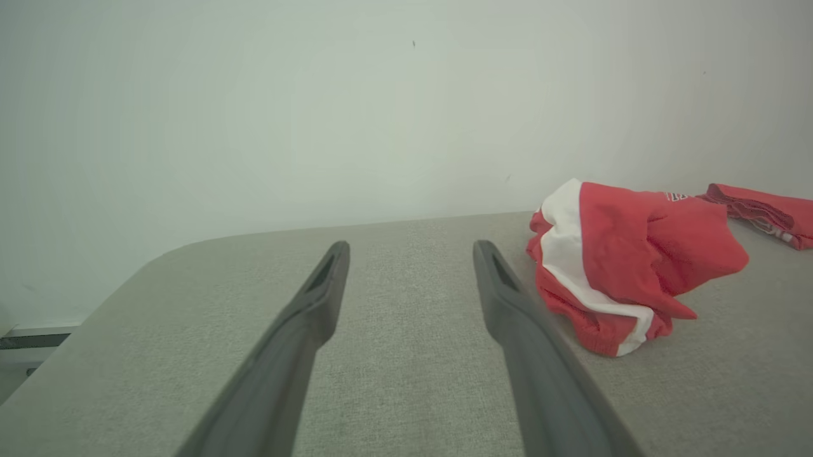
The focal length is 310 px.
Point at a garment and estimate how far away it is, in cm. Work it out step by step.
Position in the image: (636, 254)
Opposite edges: (539, 295), (726, 206)
Size in pixels = sqrt((726 - 539)^2 + (295 - 206)^2) = 207 px
Actual size: about 15.9 cm
Distance from the camera = focal length * actual size / size in pixels = 310 * 15.9 / 207 = 23.8 cm
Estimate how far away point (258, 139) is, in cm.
53.3
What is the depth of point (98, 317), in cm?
31.8
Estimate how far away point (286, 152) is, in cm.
54.9
